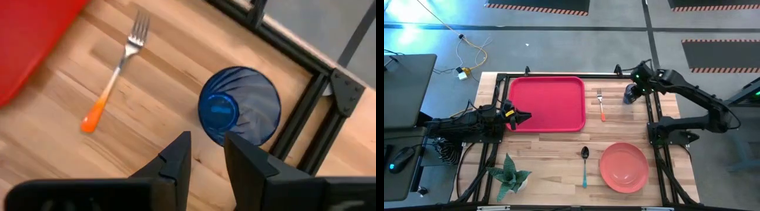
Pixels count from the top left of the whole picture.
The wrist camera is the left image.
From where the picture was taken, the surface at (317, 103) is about 0.32 meters away.
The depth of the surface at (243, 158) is 0.08 meters.
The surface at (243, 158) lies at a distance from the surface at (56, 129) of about 0.31 meters.
